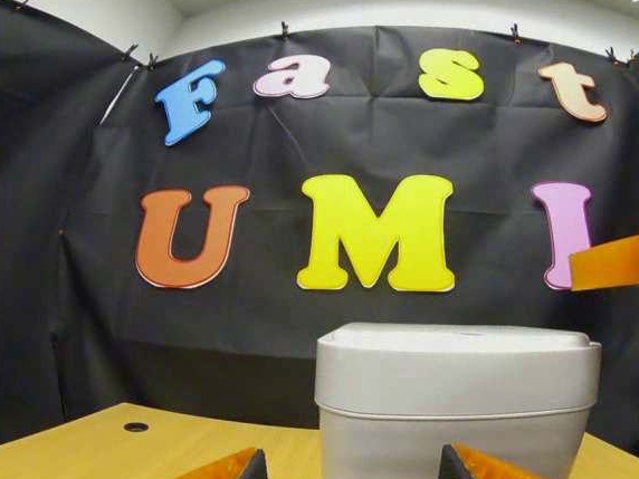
| depth diff point column 211, row 206 - point column 504, row 366 (inches) | 26.4 |
| larger camera distance point column 628, row 411 or point column 488, row 377 | point column 628, row 411 |
| point column 618, row 399 or point column 416, row 68 farther away | point column 416, row 68 |
| range to point column 269, row 404 (inches) | 26.4 |
